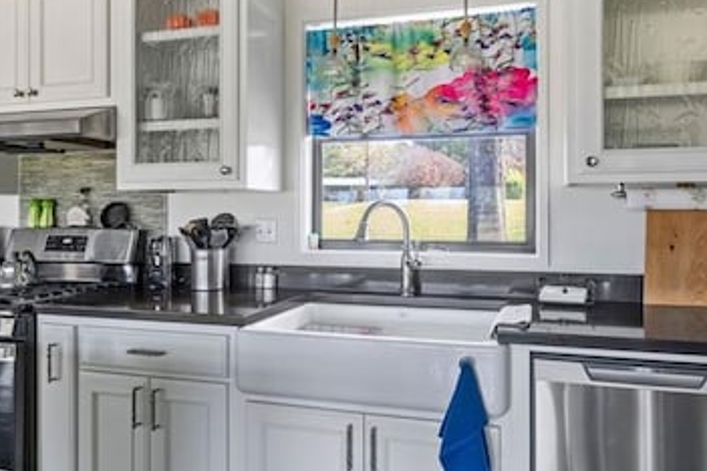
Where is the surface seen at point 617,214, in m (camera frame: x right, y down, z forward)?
(1.01, -0.08, 2.23)

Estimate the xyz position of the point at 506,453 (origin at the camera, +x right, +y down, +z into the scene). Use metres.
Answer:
(0.46, 0.65, 1.79)

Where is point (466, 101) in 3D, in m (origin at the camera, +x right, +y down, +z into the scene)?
(0.48, -0.56, 2.45)

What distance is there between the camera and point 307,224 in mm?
2727

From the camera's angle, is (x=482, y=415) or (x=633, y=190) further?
(x=633, y=190)

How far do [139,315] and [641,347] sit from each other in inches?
64.7

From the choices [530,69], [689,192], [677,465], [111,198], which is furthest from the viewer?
[111,198]

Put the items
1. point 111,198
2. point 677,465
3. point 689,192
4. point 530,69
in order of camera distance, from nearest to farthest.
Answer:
point 677,465 < point 689,192 < point 530,69 < point 111,198

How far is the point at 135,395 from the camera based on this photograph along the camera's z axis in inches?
87.6

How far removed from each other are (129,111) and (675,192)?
216cm

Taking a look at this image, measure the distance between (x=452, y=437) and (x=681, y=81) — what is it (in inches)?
51.6

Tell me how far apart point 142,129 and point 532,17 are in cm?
169

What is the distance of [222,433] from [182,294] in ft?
2.26

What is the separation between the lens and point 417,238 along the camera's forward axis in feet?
8.47

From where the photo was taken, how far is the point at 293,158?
2.70 metres

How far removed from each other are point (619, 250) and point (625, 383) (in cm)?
73

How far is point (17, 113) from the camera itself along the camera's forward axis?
2.79m

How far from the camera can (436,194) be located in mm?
2563

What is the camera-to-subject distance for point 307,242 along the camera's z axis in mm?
2729

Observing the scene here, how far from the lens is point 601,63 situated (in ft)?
6.16

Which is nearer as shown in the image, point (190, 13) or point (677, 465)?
point (677, 465)

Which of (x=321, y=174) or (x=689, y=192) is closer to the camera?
(x=689, y=192)

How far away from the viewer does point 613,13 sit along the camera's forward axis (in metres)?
1.88
